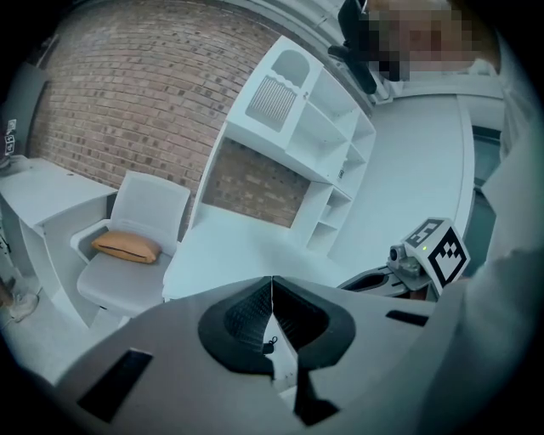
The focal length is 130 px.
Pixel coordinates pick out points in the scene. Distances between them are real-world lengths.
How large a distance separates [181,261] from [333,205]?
1047 millimetres

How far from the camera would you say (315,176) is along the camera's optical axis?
765mm

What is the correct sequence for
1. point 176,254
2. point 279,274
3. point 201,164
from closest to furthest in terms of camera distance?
point 176,254, point 279,274, point 201,164

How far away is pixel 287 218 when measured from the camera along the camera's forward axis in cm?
108.8

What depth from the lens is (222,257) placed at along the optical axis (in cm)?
45.8

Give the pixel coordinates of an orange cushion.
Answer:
(128,247)

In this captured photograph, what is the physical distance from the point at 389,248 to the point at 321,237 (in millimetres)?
557

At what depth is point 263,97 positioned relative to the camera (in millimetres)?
451

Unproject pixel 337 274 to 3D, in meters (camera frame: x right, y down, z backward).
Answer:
(0.414, 0.365, -0.706)

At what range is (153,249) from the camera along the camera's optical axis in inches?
21.11

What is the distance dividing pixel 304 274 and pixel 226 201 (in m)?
0.659

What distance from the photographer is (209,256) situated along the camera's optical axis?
0.430 meters

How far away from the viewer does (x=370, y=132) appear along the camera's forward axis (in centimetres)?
81.4

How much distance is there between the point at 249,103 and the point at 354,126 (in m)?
0.737

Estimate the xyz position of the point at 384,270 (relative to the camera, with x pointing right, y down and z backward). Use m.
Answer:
(0.172, 0.082, -0.149)

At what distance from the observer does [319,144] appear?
2.918 feet

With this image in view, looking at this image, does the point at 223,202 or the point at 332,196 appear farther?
the point at 332,196

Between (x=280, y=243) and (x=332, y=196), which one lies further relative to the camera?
(x=332, y=196)
